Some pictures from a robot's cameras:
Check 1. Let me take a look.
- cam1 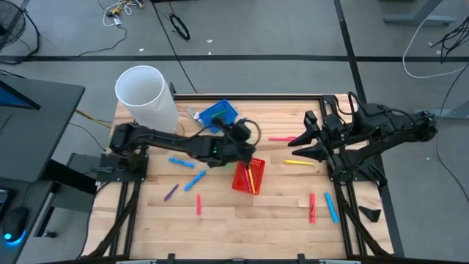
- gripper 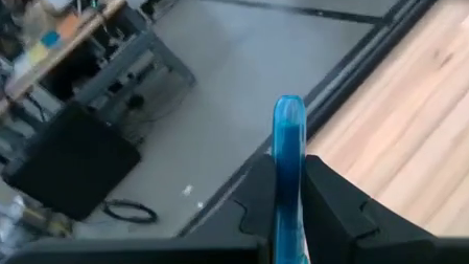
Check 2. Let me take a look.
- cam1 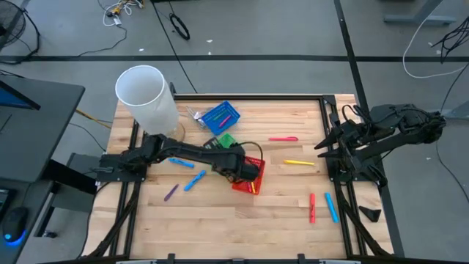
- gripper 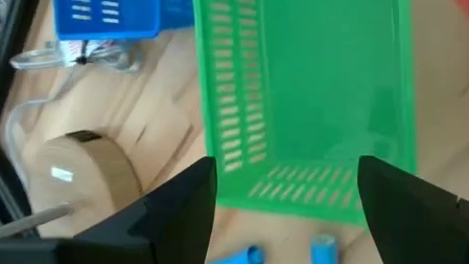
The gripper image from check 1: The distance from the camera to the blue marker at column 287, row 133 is 0.10 m.
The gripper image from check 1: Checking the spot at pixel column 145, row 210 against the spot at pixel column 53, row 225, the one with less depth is the spot at pixel column 145, row 210.
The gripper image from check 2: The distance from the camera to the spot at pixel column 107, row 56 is 0.30 m.
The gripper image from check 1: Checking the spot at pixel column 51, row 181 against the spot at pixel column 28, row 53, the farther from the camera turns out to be the spot at pixel column 28, row 53.
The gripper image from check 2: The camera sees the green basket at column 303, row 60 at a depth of 0.22 m.
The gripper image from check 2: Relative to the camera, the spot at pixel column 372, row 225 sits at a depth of 0.10 m.
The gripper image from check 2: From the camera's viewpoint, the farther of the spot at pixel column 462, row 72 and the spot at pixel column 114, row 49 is the spot at pixel column 114, row 49.
